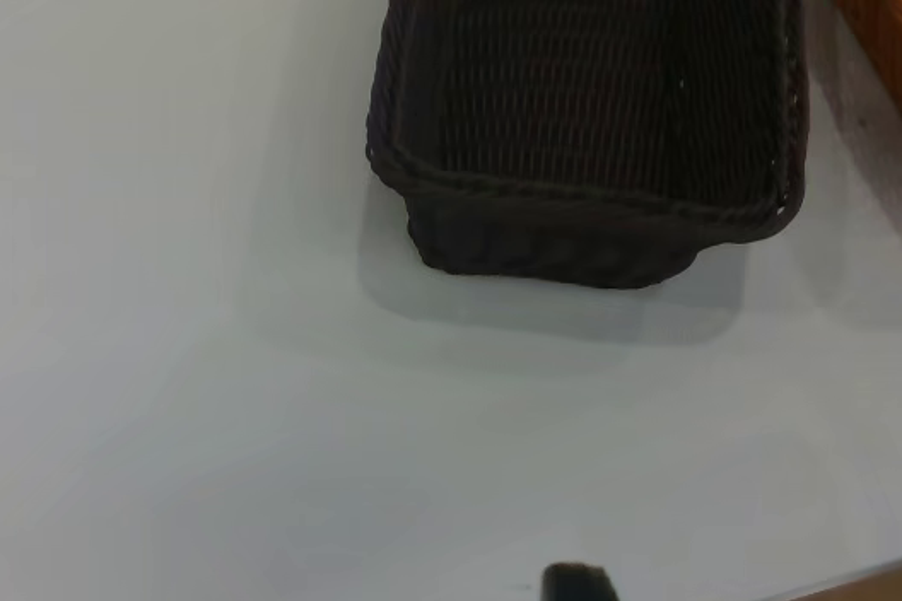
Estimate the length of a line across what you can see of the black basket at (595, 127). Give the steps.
Real span ~ 20.1 cm
Opposite edges: (368, 134), (807, 134)
Span in pixels = 807 - 368 = 439 px
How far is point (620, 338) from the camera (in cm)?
54.7
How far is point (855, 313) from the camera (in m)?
0.55
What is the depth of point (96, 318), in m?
0.55
